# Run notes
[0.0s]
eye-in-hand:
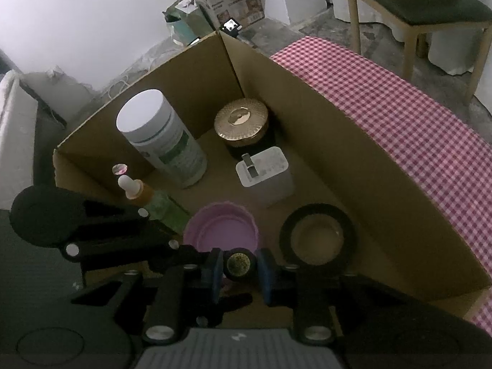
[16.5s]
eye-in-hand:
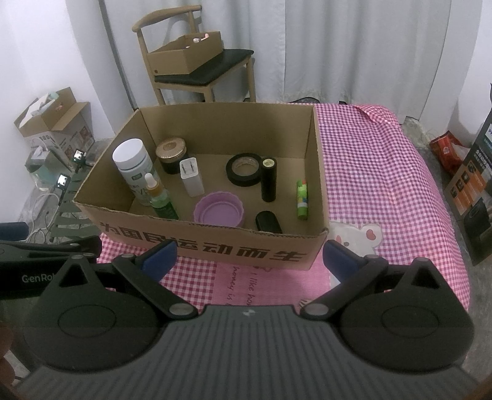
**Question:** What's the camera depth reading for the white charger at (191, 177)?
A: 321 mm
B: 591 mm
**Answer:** A

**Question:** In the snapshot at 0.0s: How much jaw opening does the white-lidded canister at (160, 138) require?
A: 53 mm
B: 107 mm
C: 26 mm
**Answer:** A

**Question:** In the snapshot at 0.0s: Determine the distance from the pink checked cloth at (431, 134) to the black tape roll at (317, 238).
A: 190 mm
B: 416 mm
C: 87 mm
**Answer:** A

